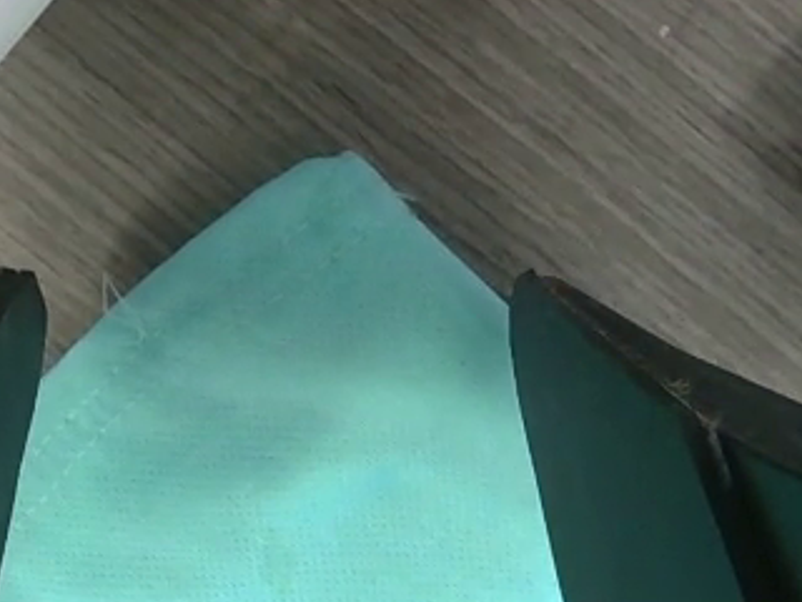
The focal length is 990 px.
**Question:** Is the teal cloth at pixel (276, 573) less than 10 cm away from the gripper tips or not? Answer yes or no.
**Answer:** yes

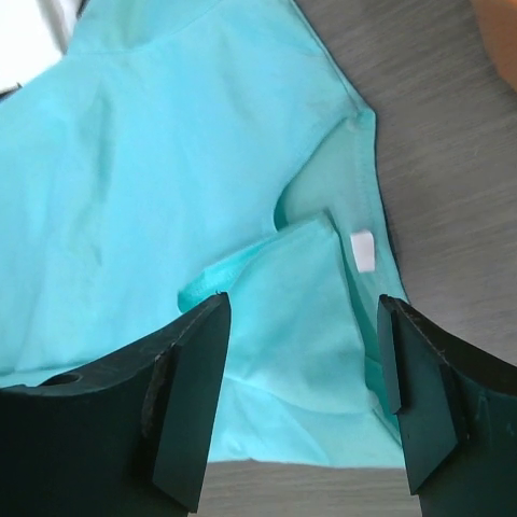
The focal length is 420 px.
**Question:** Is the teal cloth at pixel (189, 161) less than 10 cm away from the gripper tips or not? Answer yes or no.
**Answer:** no

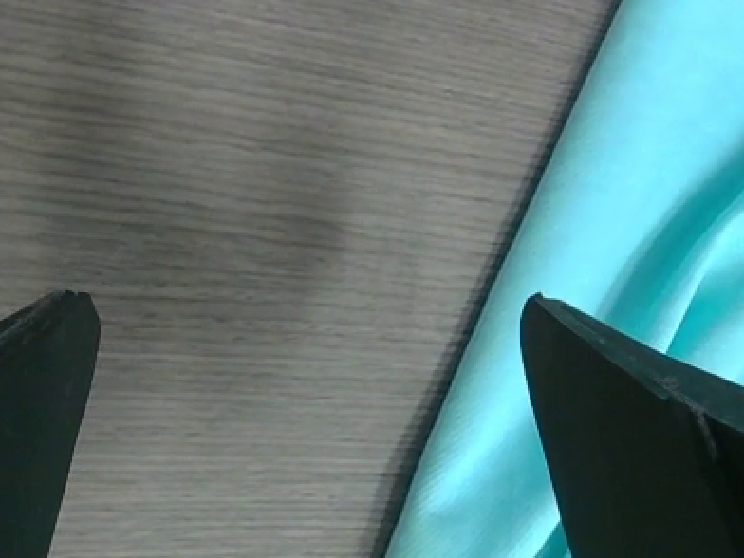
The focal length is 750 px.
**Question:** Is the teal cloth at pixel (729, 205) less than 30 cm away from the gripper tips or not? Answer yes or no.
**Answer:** yes

